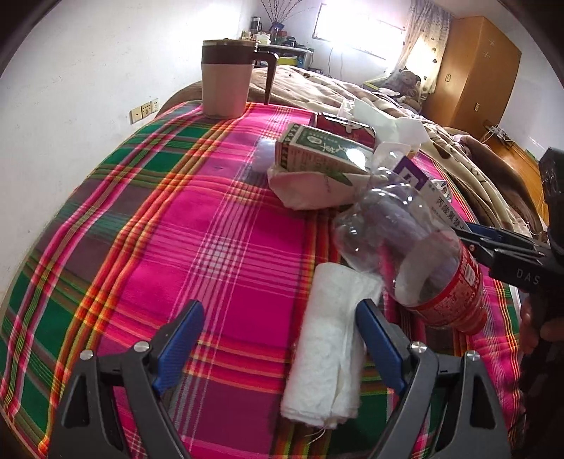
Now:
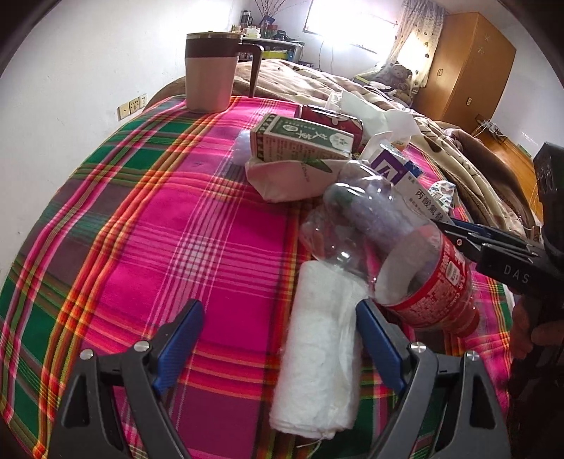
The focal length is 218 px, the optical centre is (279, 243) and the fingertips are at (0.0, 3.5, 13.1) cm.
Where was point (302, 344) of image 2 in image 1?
[309, 337]
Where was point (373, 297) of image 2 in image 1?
[393, 296]
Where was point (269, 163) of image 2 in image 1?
[293, 173]
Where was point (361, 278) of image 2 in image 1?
[376, 279]
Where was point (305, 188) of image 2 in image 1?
[326, 198]
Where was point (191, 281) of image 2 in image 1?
[214, 279]
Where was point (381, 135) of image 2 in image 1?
[392, 144]
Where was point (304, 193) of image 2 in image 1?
[325, 203]
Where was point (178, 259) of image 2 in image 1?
[201, 258]
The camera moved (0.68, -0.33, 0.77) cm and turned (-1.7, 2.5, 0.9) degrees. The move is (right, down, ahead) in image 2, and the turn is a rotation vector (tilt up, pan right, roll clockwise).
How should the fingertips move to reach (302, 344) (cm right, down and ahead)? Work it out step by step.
Same point in image 1: (309, 337)
Lens distortion: small
Without the rotation = (309, 337) rotated by (1.7, -2.5, -0.9) degrees = (300, 329)
Disparity in y = 329 − 344 = -15 px
Pixels from centre = 329 − 243 = 86 px
Depth = (focal length × move down − pixels from centre × move ahead) / disparity = (218 × (-0.33) − 86 × 0.77) / (-15) = (-71.94 − 66.22) / (-15) = -138.16 / (-15) = 9.2 cm
Right of the camera ≈ 1.1 cm
Down from the camera ≈ 4.6 cm
From the fingertips = (right, down, depth) − fingertips = (1.1, 4.6, 9.2) − (0.0, 3.5, 13.1) = (1.1, 1.1, -3.9) cm
Would the fingertips close on that exact spot? maybe
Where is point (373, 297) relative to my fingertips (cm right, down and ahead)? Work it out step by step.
Same point in image 1: (393, 296)
Lens distortion: too large to triangulate
Estimated depth ≈ 11.9 cm
Right of the camera ≈ 5.7 cm
Down from the camera ≈ 3.2 cm
From the fingertips = (right, down, depth) − fingertips = (5.7, 3.2, 11.9) − (0.0, 3.5, 13.1) = (5.7, -0.3, -1.2) cm
Would the fingertips close on that exact spot? no
